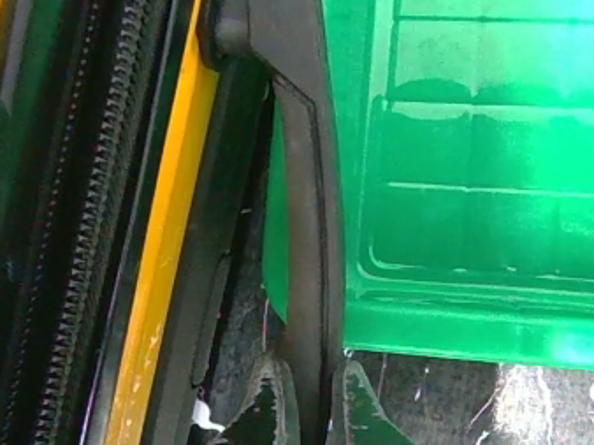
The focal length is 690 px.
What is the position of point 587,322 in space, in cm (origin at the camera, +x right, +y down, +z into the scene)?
(6.9, 2.4, 15.8)

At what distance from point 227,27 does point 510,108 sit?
0.357ft

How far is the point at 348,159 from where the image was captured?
0.722 ft

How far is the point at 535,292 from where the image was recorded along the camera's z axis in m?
0.208

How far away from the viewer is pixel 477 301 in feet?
0.623

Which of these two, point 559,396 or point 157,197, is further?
point 559,396

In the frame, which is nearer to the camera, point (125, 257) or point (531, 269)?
point (125, 257)

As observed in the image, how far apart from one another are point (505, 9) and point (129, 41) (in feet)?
0.460

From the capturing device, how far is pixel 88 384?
0.124m

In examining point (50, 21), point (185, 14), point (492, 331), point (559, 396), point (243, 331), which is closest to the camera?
point (50, 21)

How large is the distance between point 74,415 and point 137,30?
67 mm

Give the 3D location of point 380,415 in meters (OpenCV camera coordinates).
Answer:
(0.013, 0.030, 0.104)

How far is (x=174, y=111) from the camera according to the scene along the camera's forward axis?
0.135m

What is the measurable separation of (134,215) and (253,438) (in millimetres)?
50

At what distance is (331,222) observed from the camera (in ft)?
0.400

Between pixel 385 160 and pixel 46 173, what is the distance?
0.428 ft

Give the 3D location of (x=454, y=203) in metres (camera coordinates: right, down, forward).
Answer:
(0.050, -0.006, 0.216)

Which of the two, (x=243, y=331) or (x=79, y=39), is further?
(x=243, y=331)

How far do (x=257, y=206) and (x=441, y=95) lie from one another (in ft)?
0.227

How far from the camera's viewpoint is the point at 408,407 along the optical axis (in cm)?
21.6

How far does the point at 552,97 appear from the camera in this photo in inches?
8.36

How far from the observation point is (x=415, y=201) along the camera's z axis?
0.719ft

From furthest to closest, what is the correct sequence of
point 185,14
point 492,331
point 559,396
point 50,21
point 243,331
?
point 243,331
point 559,396
point 492,331
point 185,14
point 50,21
